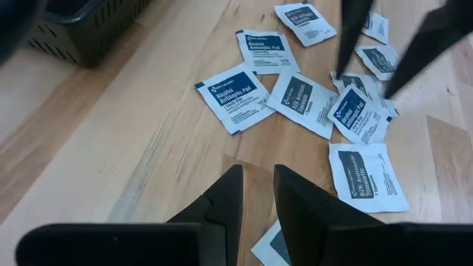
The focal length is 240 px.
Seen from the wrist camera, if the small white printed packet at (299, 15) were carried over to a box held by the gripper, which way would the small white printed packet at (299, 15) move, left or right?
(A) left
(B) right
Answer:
A
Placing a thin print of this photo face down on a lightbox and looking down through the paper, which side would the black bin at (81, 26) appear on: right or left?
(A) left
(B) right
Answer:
B
